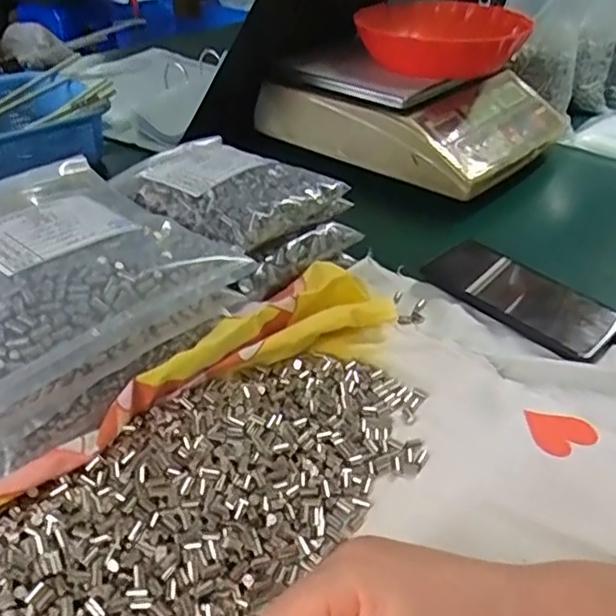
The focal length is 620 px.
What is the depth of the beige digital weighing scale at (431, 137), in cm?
79.7
